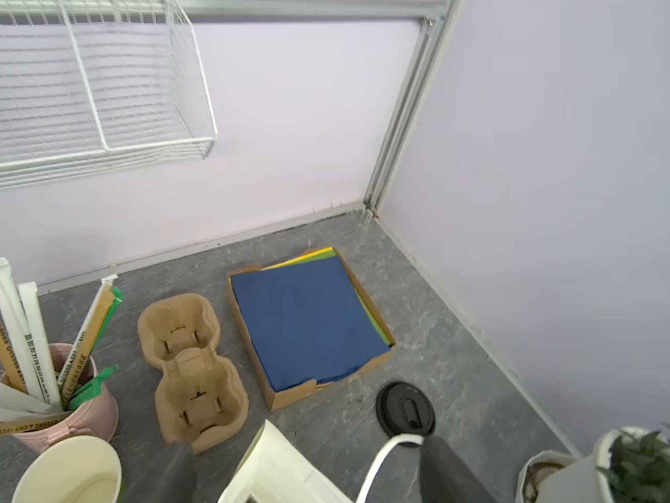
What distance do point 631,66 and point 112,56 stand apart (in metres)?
0.627

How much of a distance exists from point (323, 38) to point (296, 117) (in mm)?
123

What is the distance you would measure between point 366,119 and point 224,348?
497 mm

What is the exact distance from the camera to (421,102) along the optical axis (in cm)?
71.6

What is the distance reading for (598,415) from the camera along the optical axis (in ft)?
1.890

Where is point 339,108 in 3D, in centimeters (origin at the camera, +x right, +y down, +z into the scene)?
(0.6, -25.0, 67.1)

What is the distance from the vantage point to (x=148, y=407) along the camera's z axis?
17.65 inches

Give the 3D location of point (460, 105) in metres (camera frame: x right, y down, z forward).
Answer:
(0.218, -0.241, 0.654)

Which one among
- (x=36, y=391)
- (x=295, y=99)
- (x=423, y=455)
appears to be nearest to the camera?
(x=423, y=455)

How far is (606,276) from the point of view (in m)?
0.530

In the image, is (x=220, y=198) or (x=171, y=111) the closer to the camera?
(x=171, y=111)

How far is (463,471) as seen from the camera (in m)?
0.081

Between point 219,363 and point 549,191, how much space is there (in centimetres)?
53.9

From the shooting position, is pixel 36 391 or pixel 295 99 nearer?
pixel 36 391

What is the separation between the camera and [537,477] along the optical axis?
20.28 inches

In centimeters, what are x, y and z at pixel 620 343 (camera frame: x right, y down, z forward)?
(39.8, 12.1, 53.3)

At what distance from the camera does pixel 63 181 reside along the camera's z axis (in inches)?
18.49

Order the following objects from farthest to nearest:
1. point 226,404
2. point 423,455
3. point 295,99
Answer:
point 295,99
point 226,404
point 423,455

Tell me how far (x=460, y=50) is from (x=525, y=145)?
7.57 inches

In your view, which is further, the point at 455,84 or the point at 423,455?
the point at 455,84

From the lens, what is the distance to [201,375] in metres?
0.453

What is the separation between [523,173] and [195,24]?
0.524m

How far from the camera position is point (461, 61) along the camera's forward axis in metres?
0.634
